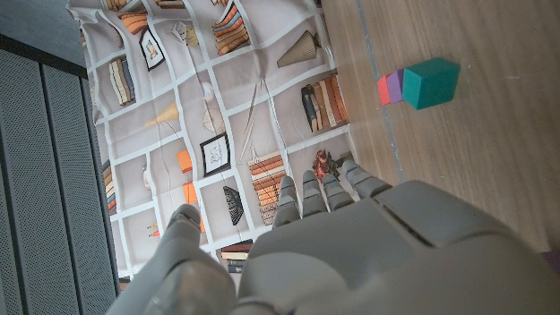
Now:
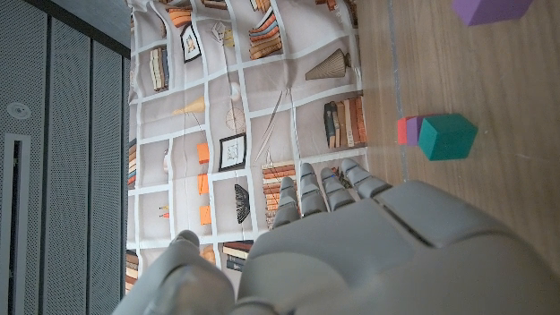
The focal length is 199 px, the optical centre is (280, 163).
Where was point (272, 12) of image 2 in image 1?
[233, 3]
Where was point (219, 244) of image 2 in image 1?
[218, 251]
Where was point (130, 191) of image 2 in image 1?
[112, 217]
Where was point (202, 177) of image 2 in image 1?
[188, 186]
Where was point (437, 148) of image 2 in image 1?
[423, 95]
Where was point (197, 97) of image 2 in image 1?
[168, 104]
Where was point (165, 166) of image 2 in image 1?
[146, 182]
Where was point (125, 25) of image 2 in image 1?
[76, 42]
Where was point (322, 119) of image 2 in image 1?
[301, 104]
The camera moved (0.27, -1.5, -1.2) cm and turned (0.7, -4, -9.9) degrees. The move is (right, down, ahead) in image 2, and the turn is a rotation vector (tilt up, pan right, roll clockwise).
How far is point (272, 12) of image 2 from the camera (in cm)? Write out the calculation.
Same point in image 1: (233, 3)
Lens distortion: small, but non-square pixels can throw off triangulation
Estimated depth: about 65.2 cm
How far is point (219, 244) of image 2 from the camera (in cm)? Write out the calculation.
Same point in image 1: (218, 251)
Lens distortion: small, but non-square pixels can throw off triangulation
Estimated depth: about 62.5 cm
